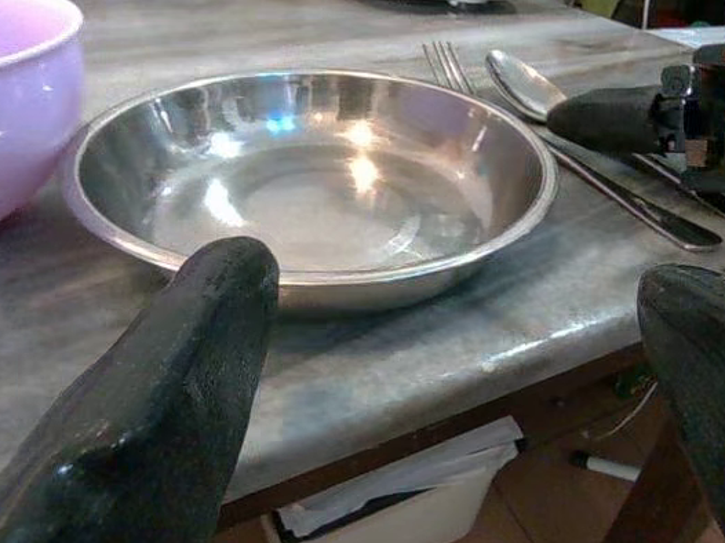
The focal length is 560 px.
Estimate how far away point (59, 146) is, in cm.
16.8
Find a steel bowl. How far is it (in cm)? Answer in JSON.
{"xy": [312, 182], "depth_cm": 22.7}
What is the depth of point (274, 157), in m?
0.231
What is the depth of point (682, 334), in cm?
8.6
